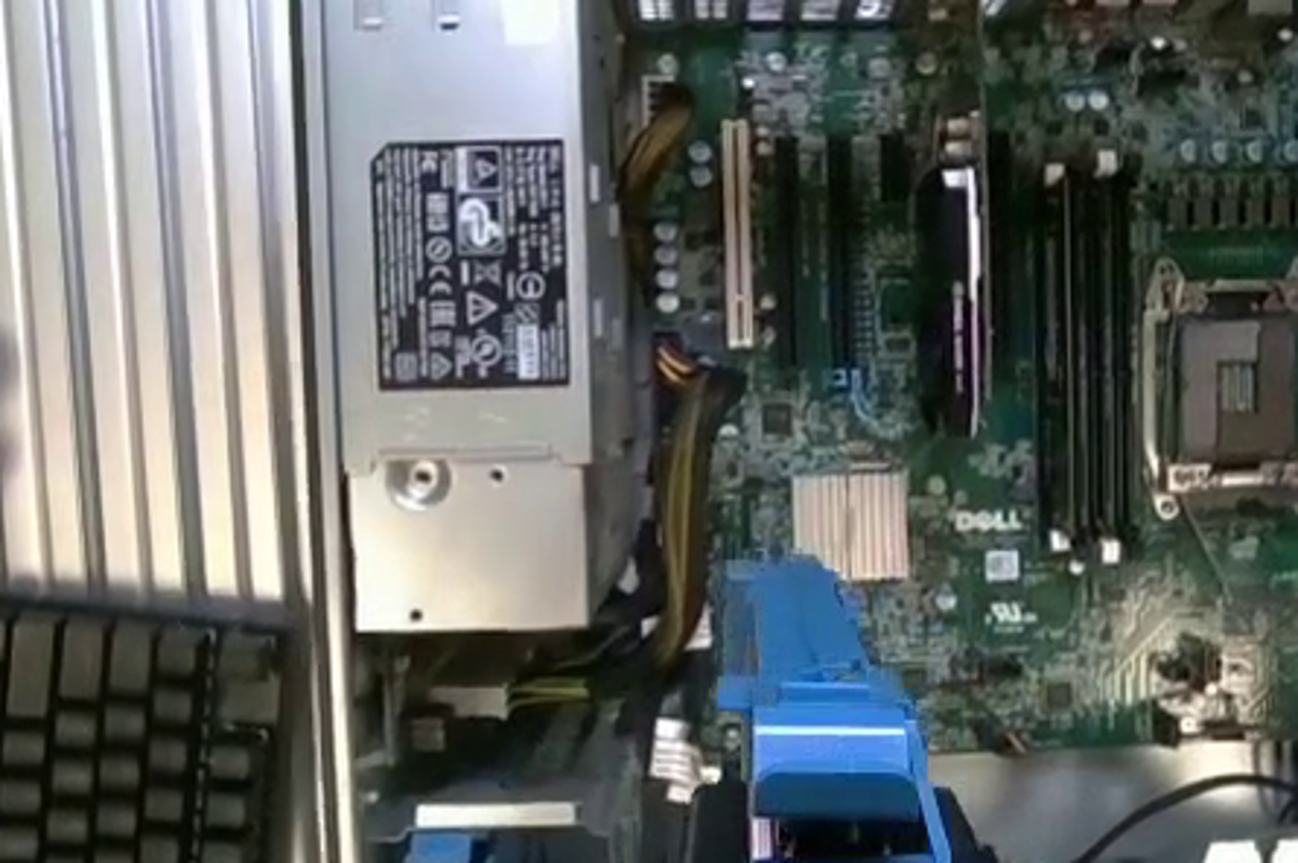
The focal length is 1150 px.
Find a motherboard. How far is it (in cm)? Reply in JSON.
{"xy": [1101, 389], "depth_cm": 44.5}
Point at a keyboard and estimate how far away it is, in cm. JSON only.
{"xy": [115, 739], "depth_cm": 44.1}
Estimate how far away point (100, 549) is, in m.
0.475
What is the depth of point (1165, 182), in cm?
45.2
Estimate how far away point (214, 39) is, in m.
0.461
